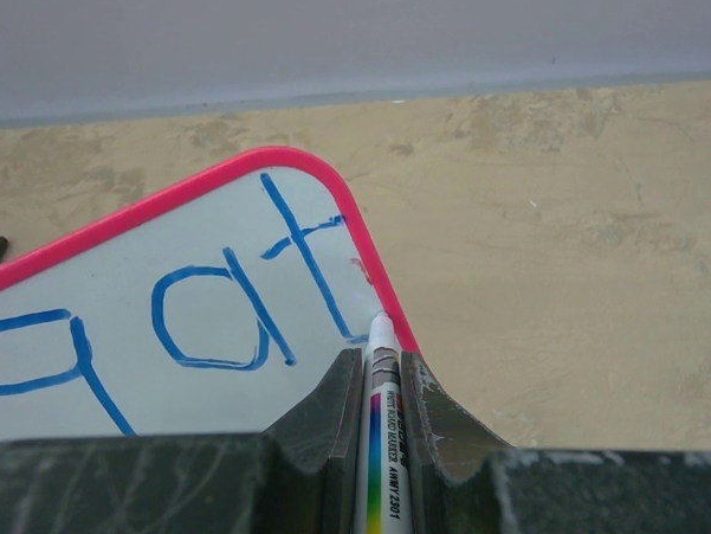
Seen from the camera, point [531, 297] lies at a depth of 38.3 centimetres.
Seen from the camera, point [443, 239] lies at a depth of 42.5 centimetres.
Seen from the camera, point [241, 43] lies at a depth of 53.3 centimetres.
